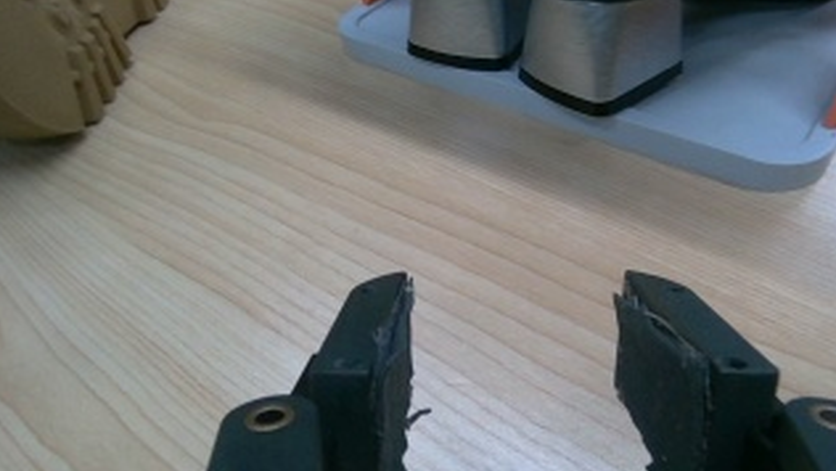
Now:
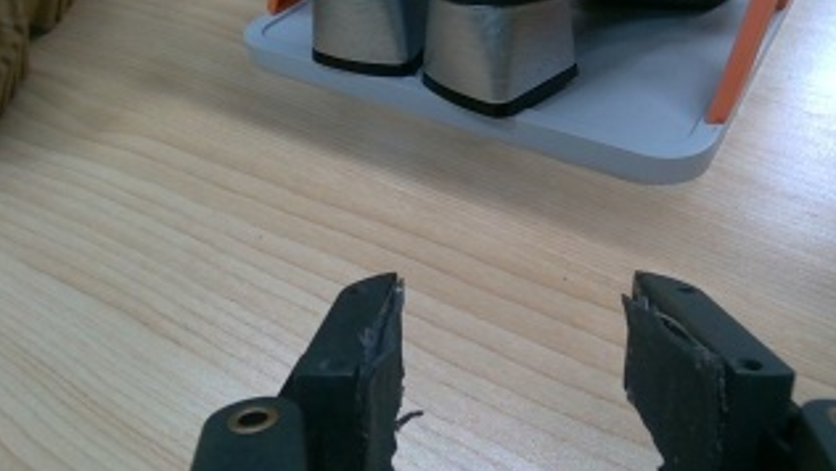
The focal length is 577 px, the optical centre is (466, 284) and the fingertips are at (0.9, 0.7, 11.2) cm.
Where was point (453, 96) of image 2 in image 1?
[553, 93]
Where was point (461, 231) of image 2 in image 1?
[558, 233]
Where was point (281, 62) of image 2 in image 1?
[375, 53]
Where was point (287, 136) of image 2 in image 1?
[380, 128]
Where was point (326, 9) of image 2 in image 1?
[425, 2]
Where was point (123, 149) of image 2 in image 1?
[224, 138]
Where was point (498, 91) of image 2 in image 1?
[601, 89]
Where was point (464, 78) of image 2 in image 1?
[565, 75]
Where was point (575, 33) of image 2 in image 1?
[683, 29]
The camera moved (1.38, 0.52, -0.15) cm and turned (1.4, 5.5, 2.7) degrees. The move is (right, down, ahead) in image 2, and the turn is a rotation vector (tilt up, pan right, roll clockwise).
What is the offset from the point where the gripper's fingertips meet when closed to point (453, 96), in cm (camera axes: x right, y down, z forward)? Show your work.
Match in image 1: (553, 93)
Lens distortion: small
Corrected for the turn = (553, 93) rotated by (-1.4, -5.5, -2.7) degrees = (488, 108)
Parallax in x = 488 - 453 = 35 px
Pixels from centre = 488 - 466 = 22 px
Depth = (focal length · move right - pixels from centre · move ahead) / parallax = (577 · 1.38 - 22 · (-0.15)) / 35 = (796.26 - (-3.3)) / 35 = 799.56 / 35 = 22.8 cm
Right of the camera = (x - centre x) · depth / focal length = (453 - 466) · 22.8 / 577 = -0.5 cm
Down from the camera = (y - centre y) · depth / focal length = (96 - 284) · 22.8 / 577 = -7.4 cm
Offset = (right, down, depth) - fingertips = (-0.5, -7.4, 22.8) - (0.9, 0.7, 11.2) = (-1.4, -8.1, 11.6) cm
Would the fingertips close on that exact spot? no
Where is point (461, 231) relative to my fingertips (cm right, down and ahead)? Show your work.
Match in image 1: (558, 233)
Lens distortion: small
Corrected for the turn = (558, 233) rotated by (-1.4, -5.5, -2.7) degrees = (500, 245)
Parallax in x = 500 - 461 = 39 px
Pixels from centre = 500 - 466 = 34 px
Depth = (focal length · move right - pixels from centre · move ahead) / parallax = (577 · 1.38 - 34 · (-0.15)) / 39 = (796.26 - (-5.1)) / 39 = 801.36 / 39 = 20.5 cm
Right of the camera = (x - centre x) · depth / focal length = (461 - 466) · 20.5 / 577 = -0.2 cm
Down from the camera = (y - centre y) · depth / focal length = (231 - 284) · 20.5 / 577 = -1.9 cm
Offset = (right, down, depth) - fingertips = (-0.2, -1.9, 20.5) - (0.9, 0.7, 11.2) = (-1.1, -2.6, 9.3) cm
Would the fingertips close on that exact spot? no
